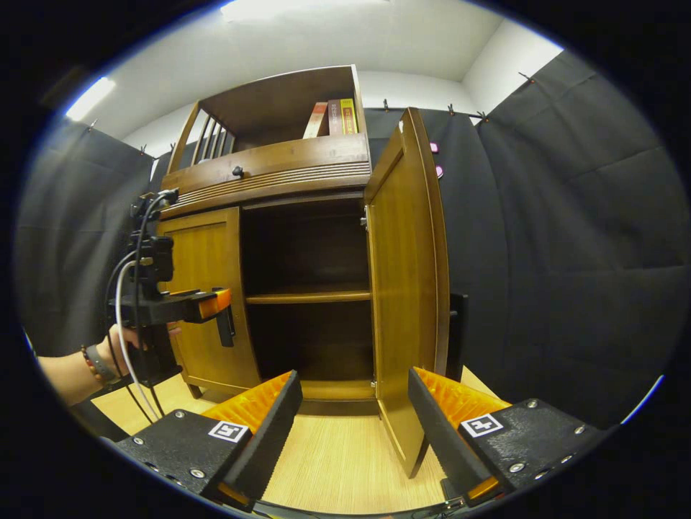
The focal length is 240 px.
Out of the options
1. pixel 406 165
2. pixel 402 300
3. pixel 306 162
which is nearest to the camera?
pixel 406 165

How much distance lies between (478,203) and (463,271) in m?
0.366

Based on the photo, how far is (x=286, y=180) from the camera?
0.460 m

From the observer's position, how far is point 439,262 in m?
0.161

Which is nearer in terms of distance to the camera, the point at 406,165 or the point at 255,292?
the point at 406,165

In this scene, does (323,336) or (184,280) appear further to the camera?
(323,336)

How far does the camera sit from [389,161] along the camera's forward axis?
23.0 cm

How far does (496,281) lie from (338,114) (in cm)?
100.0

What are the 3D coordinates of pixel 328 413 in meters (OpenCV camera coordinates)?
(-0.048, 0.495, 0.516)

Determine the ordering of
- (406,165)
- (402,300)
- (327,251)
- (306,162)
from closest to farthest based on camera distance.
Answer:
(406,165) < (402,300) < (306,162) < (327,251)

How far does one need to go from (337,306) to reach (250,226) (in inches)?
17.80

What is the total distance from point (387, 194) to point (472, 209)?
33.39 inches

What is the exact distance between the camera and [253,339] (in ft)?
1.614

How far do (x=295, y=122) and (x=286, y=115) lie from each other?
0.232 feet

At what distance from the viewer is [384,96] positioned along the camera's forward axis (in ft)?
3.292

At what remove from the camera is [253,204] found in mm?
474

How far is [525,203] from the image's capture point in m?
0.777

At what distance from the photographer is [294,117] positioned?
80.9 cm

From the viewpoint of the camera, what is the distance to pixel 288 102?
2.290 feet

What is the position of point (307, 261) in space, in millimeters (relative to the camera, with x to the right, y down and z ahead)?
(-135, 7, 811)

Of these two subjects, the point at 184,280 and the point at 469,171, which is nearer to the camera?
the point at 184,280

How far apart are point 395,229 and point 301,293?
312mm

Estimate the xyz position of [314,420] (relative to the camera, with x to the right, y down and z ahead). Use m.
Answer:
(-0.086, 0.496, 0.477)
